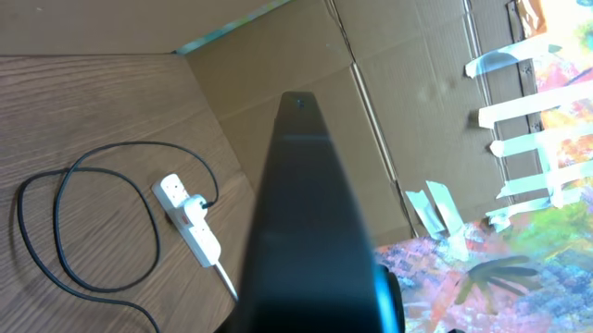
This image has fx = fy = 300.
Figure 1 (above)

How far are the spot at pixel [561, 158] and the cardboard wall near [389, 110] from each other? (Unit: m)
approx. 0.525 meters
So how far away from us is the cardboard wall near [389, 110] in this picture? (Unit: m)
approx. 0.871 meters
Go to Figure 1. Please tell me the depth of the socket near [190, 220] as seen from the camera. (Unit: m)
approx. 0.568 meters
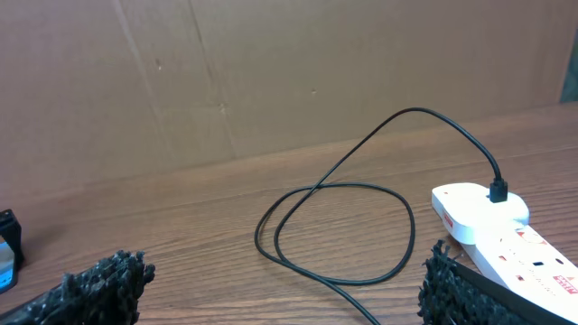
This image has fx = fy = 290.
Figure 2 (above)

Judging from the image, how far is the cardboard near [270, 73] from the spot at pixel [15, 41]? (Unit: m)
approx. 0.504 meters
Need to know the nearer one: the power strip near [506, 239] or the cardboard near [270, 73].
the power strip
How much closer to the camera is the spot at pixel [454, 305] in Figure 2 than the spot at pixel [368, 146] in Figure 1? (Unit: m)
0.831 meters
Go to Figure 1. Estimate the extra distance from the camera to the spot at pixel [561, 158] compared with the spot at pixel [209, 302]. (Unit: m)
approx. 0.265 meters
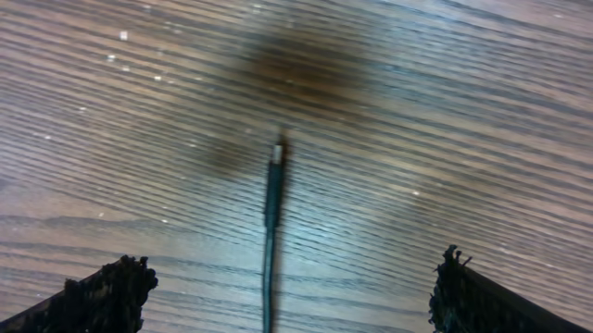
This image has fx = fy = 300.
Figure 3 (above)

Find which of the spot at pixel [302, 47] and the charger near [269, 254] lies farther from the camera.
the charger near [269, 254]
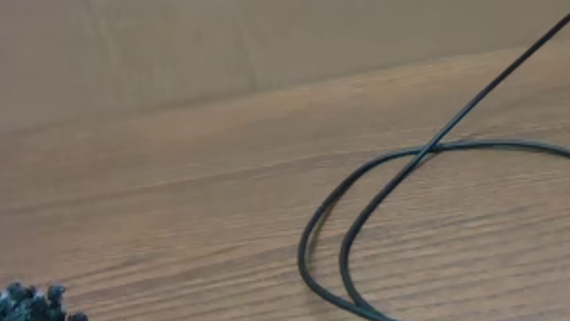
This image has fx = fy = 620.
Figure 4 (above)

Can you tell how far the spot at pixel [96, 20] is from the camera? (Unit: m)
approx. 0.655 meters
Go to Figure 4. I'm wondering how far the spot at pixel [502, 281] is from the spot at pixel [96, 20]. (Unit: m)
approx. 0.491 meters
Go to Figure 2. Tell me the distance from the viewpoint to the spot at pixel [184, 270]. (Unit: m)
approx. 0.372 meters
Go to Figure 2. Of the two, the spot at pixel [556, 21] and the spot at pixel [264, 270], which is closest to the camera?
the spot at pixel [264, 270]
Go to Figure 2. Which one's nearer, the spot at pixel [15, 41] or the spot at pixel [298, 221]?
the spot at pixel [298, 221]
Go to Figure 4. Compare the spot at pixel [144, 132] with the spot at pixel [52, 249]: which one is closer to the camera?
the spot at pixel [52, 249]
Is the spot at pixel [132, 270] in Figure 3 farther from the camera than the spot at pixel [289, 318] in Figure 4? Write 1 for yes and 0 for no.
0
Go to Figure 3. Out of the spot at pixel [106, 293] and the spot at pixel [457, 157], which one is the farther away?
the spot at pixel [457, 157]
